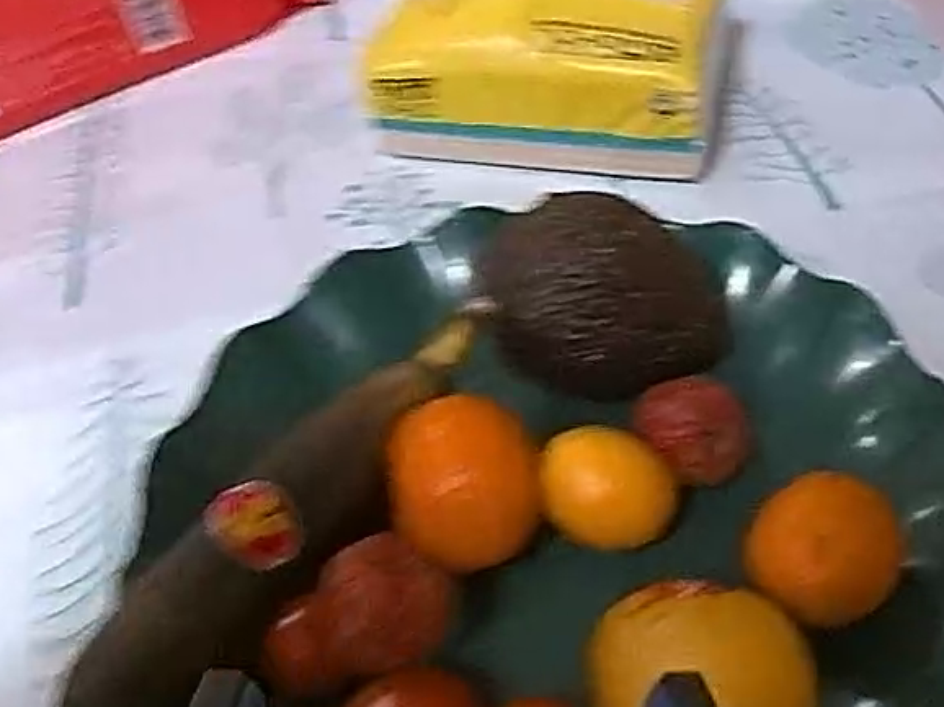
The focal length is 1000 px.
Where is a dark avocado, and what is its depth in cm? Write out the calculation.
Location: (605, 319)
Endpoints: (483, 316), (719, 277)
Span in pixels = √((719 - 483)² + (316 - 277)²) = 239 px
Actual span ≈ 7.0 cm
Depth = focal length × actual span / span in pixels = 1000 × 7.0 / 239 = 29.3 cm
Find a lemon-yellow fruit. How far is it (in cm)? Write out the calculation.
Location: (608, 485)
Endpoints: (541, 489), (680, 489)
Span in pixels = 680 - 541 = 139 px
Actual span ≈ 3.6 cm
Depth = focal length × actual span / span in pixels = 1000 × 3.6 / 139 = 25.9 cm
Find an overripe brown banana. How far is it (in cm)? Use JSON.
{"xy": [270, 531], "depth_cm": 25.5}
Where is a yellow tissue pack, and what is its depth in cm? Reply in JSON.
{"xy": [547, 82], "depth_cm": 34.9}
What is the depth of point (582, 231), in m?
0.273
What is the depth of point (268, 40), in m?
0.484
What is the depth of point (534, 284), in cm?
27.2
